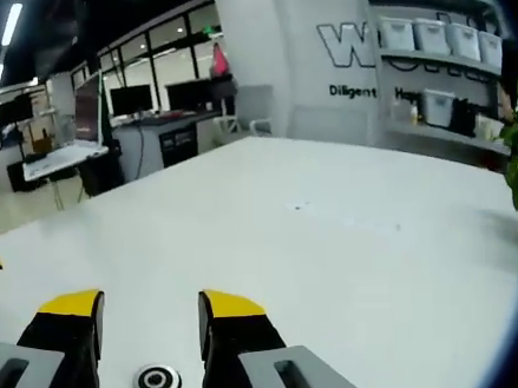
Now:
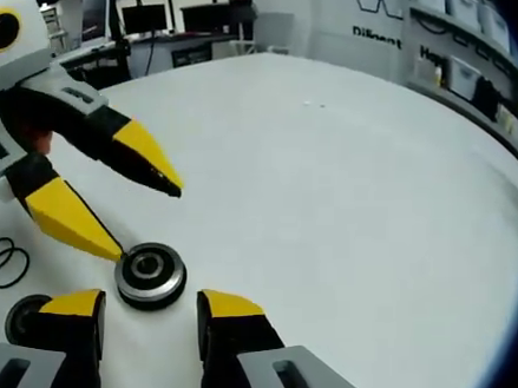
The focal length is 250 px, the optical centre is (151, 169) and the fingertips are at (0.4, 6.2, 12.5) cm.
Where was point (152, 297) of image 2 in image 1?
out of view
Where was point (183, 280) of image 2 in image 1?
[179, 383]
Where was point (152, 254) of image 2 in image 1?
[158, 372]
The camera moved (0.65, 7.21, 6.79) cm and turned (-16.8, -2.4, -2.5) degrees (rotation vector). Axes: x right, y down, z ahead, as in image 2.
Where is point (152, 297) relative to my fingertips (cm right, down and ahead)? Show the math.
Match in image 1: out of view, so can't triangulate
Depth ≈ 12.4 cm
Right of the camera ≈ 0.1 cm
Down from the camera ≈ 7.0 cm
Offset = (right, down, depth) - fingertips = (0.1, 7.0, 12.4) - (0.4, 6.2, 12.5) = (-0.3, 0.8, -0.1) cm
Between the fingers? yes
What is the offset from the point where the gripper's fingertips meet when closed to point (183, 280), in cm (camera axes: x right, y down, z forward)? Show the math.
Match in image 1: (179, 383)
Lens distortion: too large to triangulate
Depth ≈ 13.4 cm
Right of the camera ≈ 1.8 cm
Down from the camera ≈ 6.4 cm
Offset = (right, down, depth) - fingertips = (1.8, 6.4, 13.4) - (0.4, 6.2, 12.5) = (1.4, 0.2, 0.9) cm
Between the fingers? maybe
